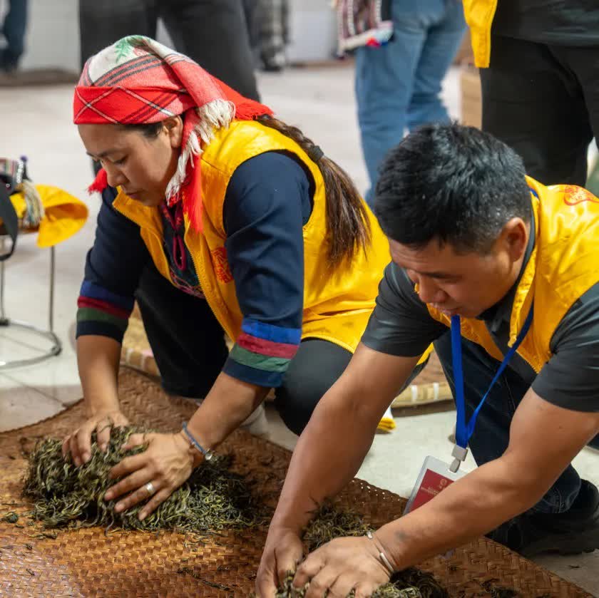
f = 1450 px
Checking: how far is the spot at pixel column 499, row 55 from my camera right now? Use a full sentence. Measured from the camera, the spot at pixel column 499, row 55 is 241.3 centimeters away.
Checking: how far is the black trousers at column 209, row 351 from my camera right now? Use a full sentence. Measured from the camera, the black trousers at column 209, row 351 is 258.8 centimeters away.
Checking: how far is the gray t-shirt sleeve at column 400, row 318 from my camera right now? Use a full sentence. Measured from the camera, the gray t-shirt sleeve at column 400, row 318 is 193.8 centimeters away.
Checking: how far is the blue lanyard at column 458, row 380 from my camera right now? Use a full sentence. Measured from the camera, the blue lanyard at column 458, row 380 is 197.1 centimeters away.
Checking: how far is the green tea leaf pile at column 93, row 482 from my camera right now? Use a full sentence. Measured from the camera, the green tea leaf pile at column 93, row 482 is 215.3 centimeters away.
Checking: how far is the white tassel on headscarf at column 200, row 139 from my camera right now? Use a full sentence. Measured from the camera, the white tassel on headscarf at column 200, row 139 is 217.6 centimeters away.
